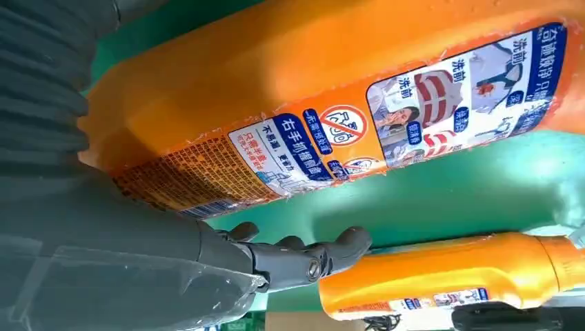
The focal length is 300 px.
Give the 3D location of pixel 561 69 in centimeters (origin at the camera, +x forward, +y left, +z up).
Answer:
(9.1, -8.3, 3.0)

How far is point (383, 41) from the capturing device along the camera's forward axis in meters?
0.087

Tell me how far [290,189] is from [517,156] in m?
0.192

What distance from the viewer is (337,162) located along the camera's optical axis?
0.383 feet

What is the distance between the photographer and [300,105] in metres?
0.098

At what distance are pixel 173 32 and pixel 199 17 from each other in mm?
16

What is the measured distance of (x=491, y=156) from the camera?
0.727 ft

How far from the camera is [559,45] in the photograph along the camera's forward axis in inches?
3.38

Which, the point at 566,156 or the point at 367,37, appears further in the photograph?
the point at 566,156

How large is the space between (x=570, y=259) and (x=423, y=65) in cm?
32.8

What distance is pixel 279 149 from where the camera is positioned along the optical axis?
11.2 cm

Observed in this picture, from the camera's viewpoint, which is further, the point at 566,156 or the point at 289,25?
the point at 566,156

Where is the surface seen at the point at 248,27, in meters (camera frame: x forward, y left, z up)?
(0.099, 0.015, 0.047)

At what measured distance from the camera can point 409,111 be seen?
10.0 centimetres

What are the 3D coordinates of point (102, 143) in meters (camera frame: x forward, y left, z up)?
(0.115, 0.074, 0.010)

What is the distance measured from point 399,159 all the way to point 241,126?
0.204 feet

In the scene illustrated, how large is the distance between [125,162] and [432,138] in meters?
0.118

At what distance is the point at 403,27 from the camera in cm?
8.6

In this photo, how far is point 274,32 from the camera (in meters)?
0.094
